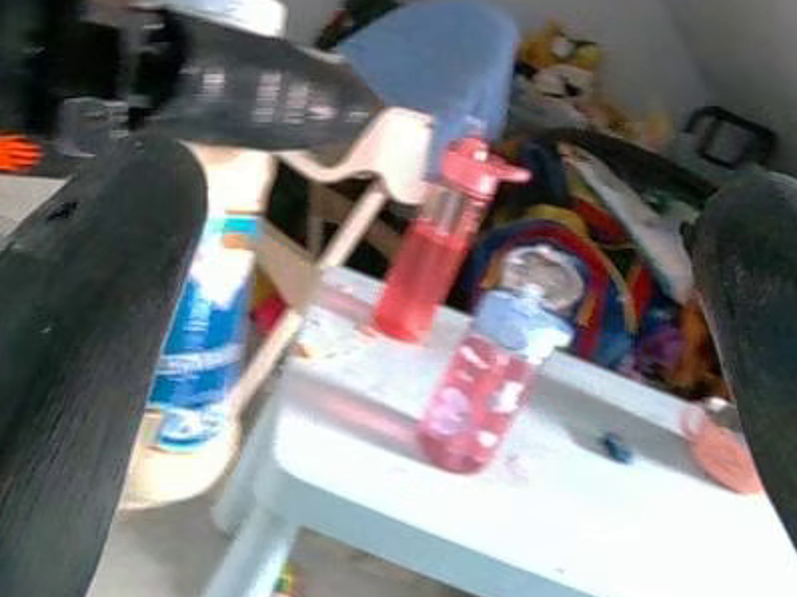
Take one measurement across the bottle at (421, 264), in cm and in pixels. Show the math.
Real size ≈ 25.4 cm
Opposite edges: (381, 329), (492, 155)
Apparent size = √((492 - 381)² + (329 - 155)²) = 206 px
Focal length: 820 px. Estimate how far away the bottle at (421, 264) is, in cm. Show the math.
Depth = focal length × real size / apparent size = 820 × 25.4 / 206 = 101.1 cm
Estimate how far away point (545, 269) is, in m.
0.837
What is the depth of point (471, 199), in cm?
98.4
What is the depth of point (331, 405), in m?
0.819
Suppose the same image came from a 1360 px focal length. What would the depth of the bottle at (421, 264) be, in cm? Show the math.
Depth = focal length × real size / apparent size = 1360 × 25.4 / 206 = 167.7 cm
